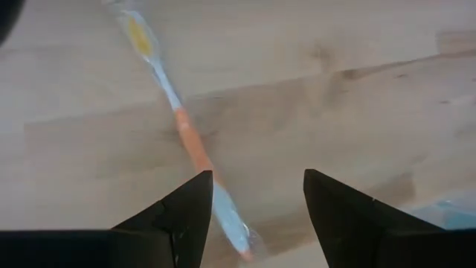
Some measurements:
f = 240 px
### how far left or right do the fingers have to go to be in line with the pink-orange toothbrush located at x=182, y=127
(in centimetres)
left 5.0 centimetres

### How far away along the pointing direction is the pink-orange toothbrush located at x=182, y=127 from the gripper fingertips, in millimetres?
62 millimetres

